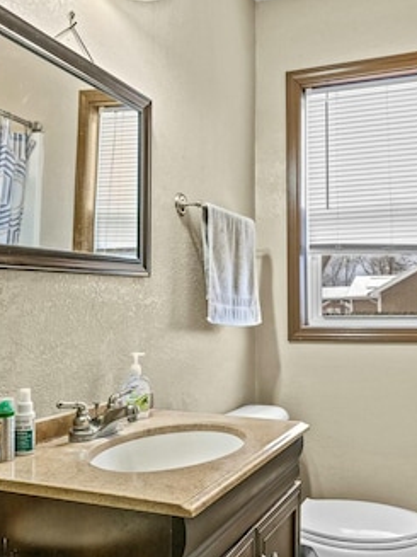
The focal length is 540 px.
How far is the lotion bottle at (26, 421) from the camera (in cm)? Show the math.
Edge pixels: (25, 387), (25, 455)
True size: about 13.6 cm
Size in pixels = 455 - 387 = 68 px
Distance from the camera = focal length * true size / size in pixels = 540 * 13.6 / 68 = 108.0 cm
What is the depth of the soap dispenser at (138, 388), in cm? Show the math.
Edge pixels: (138, 351), (138, 417)
True size: about 17.8 cm
Size in pixels = 417 - 351 = 66 px
Distance from the camera = focal length * true size / size in pixels = 540 * 17.8 / 66 = 145.6 cm
